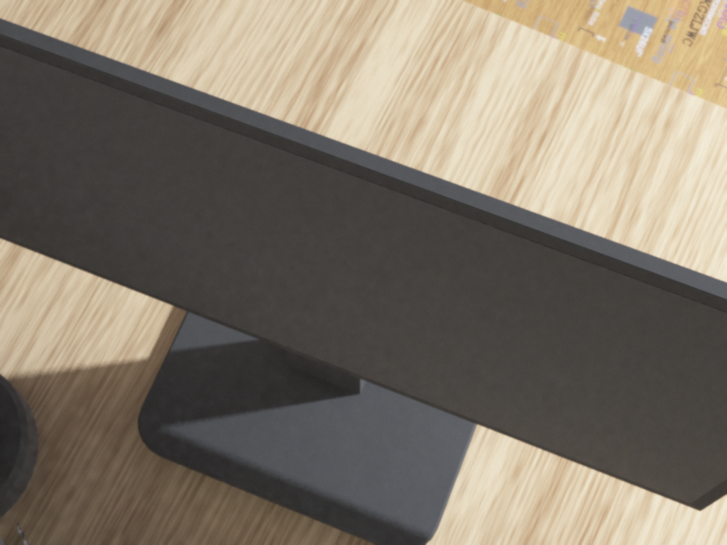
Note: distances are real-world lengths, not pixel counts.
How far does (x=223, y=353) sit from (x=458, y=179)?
0.717 ft

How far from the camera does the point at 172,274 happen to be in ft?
2.372

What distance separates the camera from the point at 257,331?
765 millimetres

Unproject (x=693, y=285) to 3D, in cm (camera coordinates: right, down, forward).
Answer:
(12.4, 0.5, 46.3)

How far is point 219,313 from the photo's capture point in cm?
76.2

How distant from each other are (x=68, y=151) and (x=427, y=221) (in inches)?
7.77

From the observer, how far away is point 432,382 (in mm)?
717

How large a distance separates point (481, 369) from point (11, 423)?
0.344 meters

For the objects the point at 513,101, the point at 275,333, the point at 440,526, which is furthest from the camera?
the point at 513,101

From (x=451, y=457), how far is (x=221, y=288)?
0.732ft

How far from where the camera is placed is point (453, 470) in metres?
0.834

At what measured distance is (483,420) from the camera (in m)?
0.748

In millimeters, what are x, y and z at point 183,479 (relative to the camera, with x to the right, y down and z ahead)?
(-123, 142, 842)

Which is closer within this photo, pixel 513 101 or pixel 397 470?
pixel 397 470

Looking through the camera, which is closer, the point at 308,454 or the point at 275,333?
the point at 275,333

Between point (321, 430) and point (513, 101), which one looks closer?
point (321, 430)

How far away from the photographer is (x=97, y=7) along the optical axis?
0.971 m

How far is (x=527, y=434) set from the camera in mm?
738

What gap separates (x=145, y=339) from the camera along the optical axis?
34.50 inches

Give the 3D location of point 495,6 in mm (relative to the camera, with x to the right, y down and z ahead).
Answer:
(186, -374, 1730)

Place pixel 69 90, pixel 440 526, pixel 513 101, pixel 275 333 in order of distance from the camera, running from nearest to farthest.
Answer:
pixel 69 90 → pixel 275 333 → pixel 440 526 → pixel 513 101

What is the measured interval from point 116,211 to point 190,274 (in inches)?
2.81

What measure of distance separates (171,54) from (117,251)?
0.280 metres
